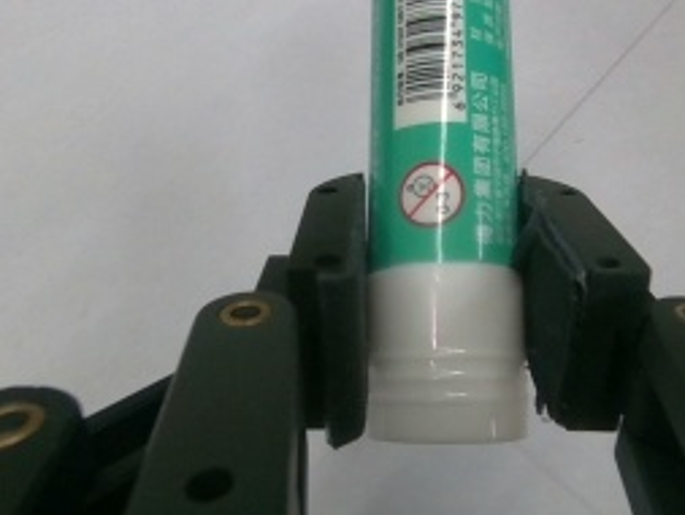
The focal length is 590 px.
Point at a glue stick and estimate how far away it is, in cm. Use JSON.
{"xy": [445, 334], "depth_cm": 7.7}
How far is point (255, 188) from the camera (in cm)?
18.3
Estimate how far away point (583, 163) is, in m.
0.194
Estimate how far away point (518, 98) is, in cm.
20.1
